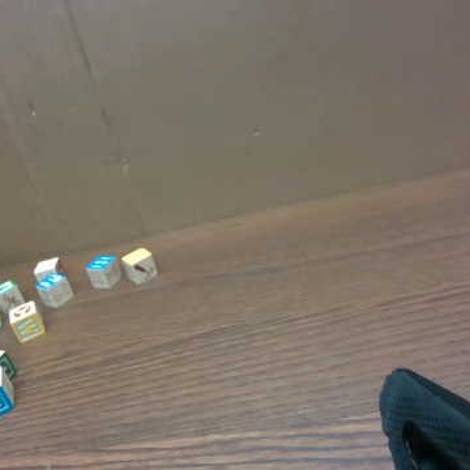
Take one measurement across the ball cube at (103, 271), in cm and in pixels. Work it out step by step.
True span ~ 4.1 cm
Opposite edges: (98, 257), (110, 288)
Apparent span = sqrt((110 - 98)**2 + (288 - 257)**2) = 33 px
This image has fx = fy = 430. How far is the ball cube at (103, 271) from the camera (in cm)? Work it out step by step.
Depth = focal length * true span / apparent span = 430 * 4.1 / 33 = 53.4 cm
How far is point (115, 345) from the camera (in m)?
0.429
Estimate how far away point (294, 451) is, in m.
0.273
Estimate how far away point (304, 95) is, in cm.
54.9
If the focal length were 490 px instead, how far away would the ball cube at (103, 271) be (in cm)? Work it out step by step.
Depth = focal length * true span / apparent span = 490 * 4.1 / 33 = 60.9 cm
